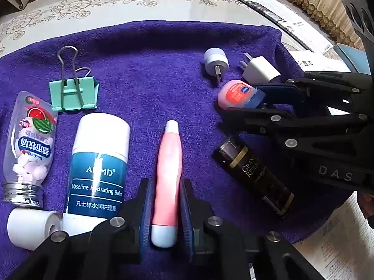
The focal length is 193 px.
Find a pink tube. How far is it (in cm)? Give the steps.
Location: (168, 178)
Endpoints: (155, 183), (179, 185)
Apparent span = √((179 − 155)² + (185 − 183)²) = 24 px
Real span ≈ 1.5 cm
Depth = focal length × real span / apparent span = 193 × 1.5 / 24 = 12.1 cm
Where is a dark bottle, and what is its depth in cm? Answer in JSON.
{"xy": [257, 178], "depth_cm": 12.3}
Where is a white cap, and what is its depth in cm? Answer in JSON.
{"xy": [30, 227], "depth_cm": 8.0}
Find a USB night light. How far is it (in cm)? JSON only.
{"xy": [217, 62], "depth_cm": 16.2}
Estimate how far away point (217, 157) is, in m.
0.136
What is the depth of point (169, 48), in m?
0.184
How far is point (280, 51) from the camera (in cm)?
17.7
